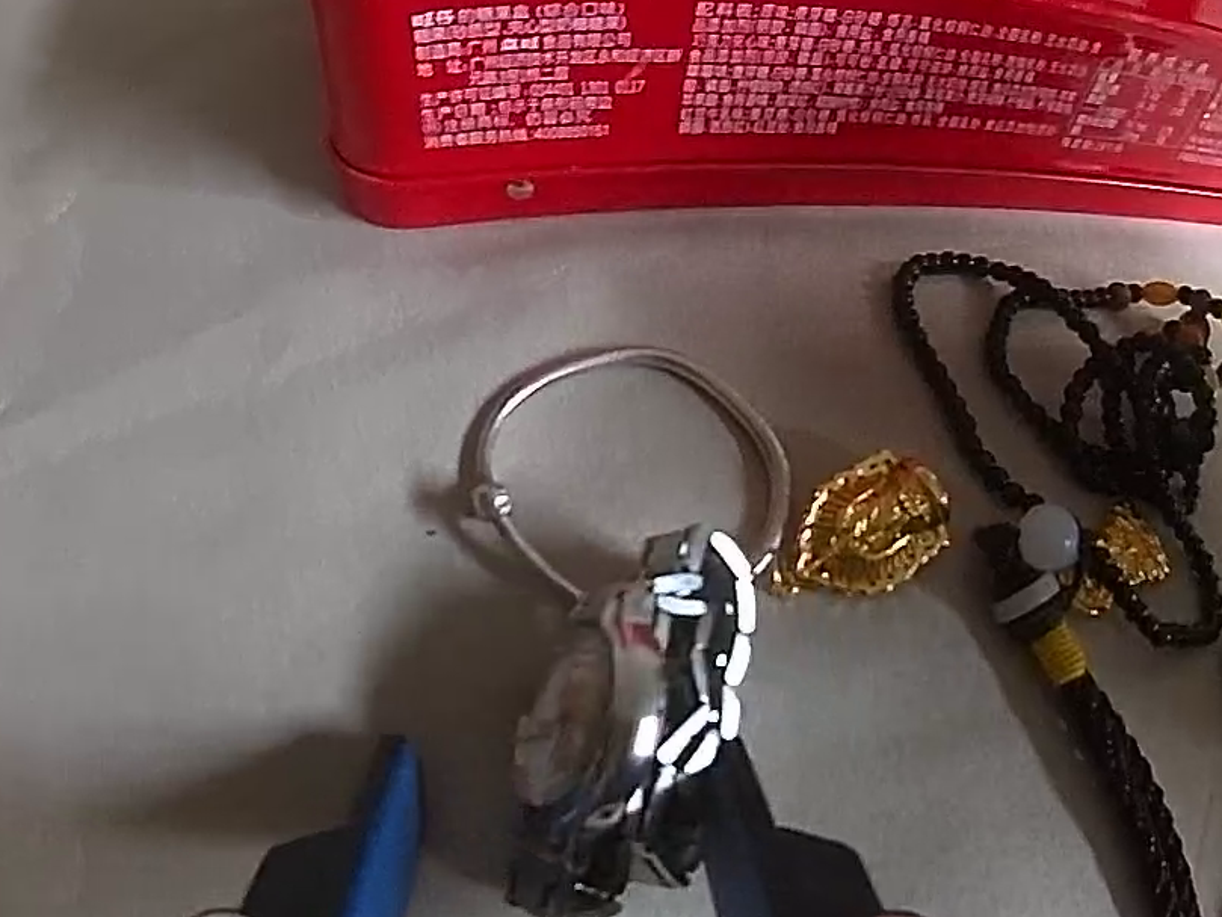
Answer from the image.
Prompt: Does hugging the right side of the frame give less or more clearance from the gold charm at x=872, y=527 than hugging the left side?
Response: less

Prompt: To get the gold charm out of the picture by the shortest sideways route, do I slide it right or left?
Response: right

